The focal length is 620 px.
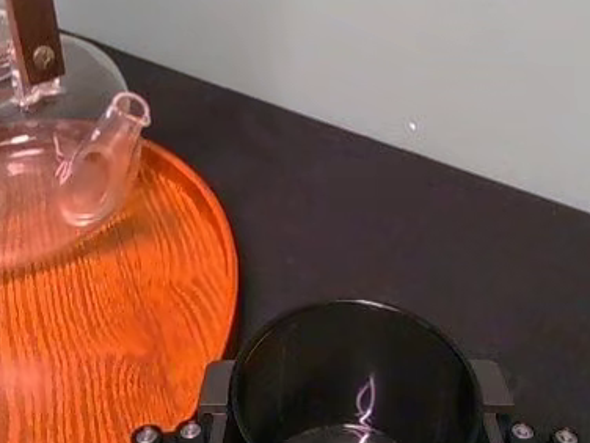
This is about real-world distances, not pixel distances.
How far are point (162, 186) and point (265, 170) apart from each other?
0.205 ft

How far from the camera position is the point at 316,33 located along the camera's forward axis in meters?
0.410

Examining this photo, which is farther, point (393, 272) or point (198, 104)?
point (198, 104)

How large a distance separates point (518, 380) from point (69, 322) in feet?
0.599

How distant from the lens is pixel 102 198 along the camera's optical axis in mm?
278

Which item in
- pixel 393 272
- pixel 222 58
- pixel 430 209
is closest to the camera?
pixel 393 272

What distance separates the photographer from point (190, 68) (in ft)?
1.647

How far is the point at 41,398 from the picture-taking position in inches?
9.06

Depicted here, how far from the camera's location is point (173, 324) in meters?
0.261

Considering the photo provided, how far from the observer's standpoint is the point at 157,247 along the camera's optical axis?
0.303m

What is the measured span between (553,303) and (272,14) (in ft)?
0.887

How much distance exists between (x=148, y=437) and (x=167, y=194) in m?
0.202

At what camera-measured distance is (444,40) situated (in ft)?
1.164

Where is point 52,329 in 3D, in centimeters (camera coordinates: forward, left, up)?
(25.9, 9.8, -4.4)

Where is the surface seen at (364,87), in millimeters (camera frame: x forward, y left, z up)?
(405, -46, 89)

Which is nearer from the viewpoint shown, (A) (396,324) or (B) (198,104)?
(A) (396,324)

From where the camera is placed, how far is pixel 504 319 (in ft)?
0.878
